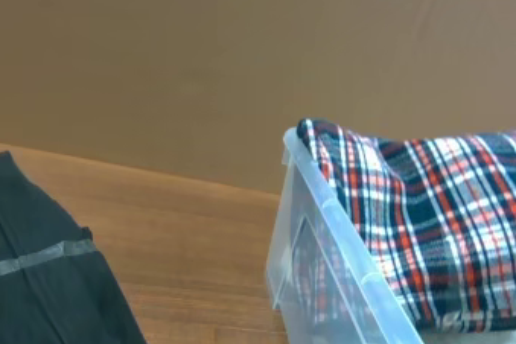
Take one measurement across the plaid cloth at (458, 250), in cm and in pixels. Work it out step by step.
Actual size ~ 14.4 cm
Edges: (455, 331), (464, 136)
Size in the image = sqrt((464 - 455)**2 + (331 - 136)**2) = 195 px
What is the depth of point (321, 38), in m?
0.544
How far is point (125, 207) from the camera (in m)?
0.521
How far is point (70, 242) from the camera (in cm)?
34.4
